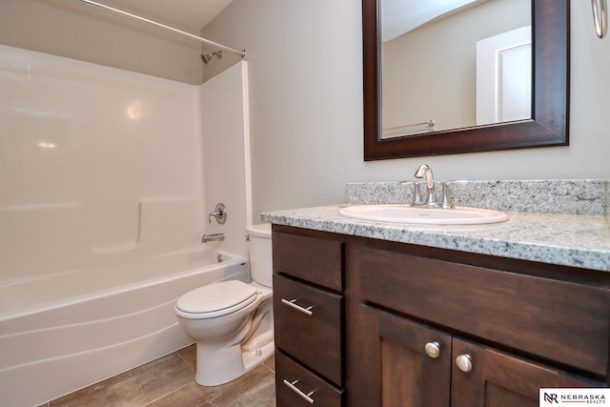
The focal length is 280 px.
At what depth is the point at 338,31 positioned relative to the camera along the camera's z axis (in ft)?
4.73

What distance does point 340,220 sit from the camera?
0.81 m

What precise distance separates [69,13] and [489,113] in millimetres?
2847

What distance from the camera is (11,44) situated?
1.89 metres

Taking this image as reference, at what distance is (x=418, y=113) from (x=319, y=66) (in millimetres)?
659

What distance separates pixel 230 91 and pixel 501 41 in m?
1.82

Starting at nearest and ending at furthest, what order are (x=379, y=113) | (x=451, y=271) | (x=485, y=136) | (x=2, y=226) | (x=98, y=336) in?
1. (x=451, y=271)
2. (x=485, y=136)
3. (x=379, y=113)
4. (x=98, y=336)
5. (x=2, y=226)

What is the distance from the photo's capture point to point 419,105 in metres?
1.19

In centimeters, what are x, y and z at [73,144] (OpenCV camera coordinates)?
(-171, -44, 209)

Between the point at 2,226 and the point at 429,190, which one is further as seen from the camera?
the point at 2,226

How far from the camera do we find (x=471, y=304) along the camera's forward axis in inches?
21.9

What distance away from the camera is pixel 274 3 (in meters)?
1.83

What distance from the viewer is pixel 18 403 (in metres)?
1.33

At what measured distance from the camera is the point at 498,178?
996 millimetres

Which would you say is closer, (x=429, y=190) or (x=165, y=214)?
(x=429, y=190)

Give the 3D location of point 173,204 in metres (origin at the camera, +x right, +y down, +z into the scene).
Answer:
(-1.20, 0.01, 2.57)

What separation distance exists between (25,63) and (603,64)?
3.00 meters

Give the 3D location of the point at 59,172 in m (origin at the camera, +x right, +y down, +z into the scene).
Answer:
(-1.77, -0.23, 2.03)

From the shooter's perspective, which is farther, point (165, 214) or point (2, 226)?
point (165, 214)

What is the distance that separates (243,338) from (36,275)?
1542 millimetres

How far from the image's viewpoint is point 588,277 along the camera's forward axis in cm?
45

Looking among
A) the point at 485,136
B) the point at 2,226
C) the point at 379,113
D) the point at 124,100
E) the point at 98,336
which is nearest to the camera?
the point at 485,136

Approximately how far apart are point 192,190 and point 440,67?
2.28m
